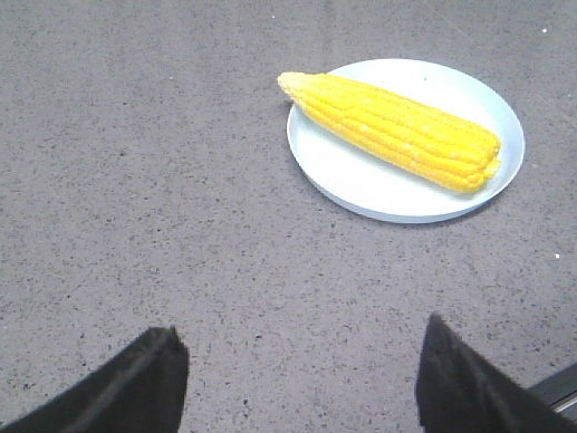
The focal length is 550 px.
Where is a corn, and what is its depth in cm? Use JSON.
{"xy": [448, 150], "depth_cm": 38.0}
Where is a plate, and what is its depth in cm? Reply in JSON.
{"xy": [365, 184], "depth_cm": 41.3}
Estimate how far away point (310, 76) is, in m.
0.43
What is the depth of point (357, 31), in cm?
55.0
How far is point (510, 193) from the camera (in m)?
0.41
